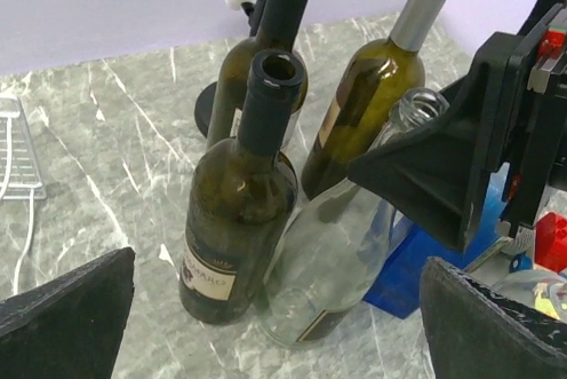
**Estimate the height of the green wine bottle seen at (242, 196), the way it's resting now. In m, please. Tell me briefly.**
It's 0.291 m tall.

